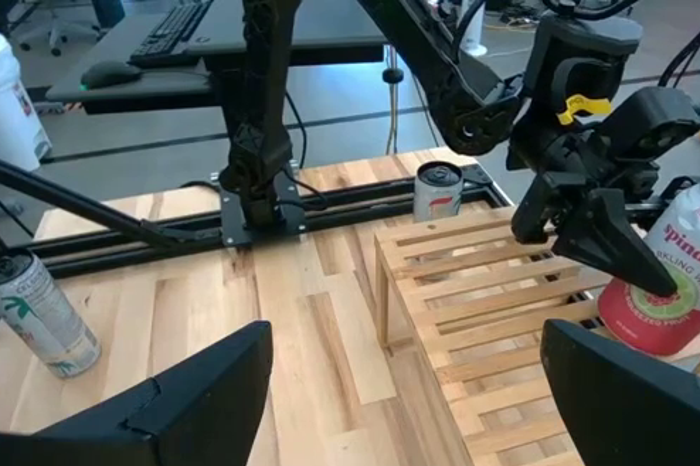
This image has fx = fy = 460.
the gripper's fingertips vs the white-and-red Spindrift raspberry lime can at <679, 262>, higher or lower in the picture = lower
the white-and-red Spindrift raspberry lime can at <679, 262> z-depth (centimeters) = 27.9
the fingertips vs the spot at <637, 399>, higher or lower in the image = higher
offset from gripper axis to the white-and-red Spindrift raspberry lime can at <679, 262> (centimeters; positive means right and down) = 18.1, 4.5
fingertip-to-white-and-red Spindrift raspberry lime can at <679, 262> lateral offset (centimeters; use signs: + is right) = 18.1
